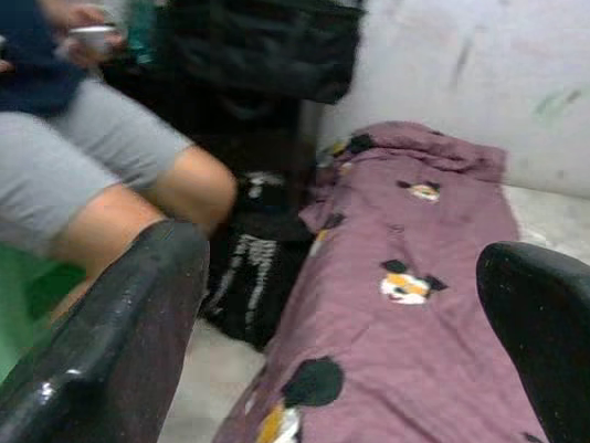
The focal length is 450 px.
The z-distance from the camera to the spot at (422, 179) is 126.6cm.
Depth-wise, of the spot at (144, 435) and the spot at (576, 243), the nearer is the spot at (144, 435).
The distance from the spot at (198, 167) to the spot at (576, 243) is 93.9cm.
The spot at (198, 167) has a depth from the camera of 83.6cm.
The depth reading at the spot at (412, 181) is 124.5cm.
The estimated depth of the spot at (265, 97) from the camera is 104.0cm.
